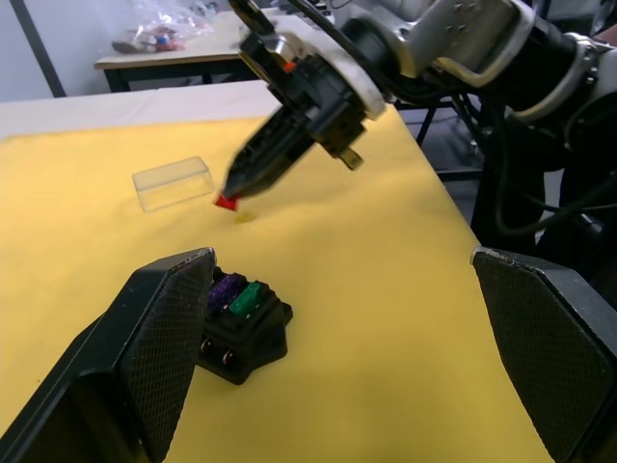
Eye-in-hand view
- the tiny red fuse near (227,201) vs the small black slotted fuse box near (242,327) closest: the small black slotted fuse box
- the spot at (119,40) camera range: 93.8 centimeters
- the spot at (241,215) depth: 27.4 centimeters
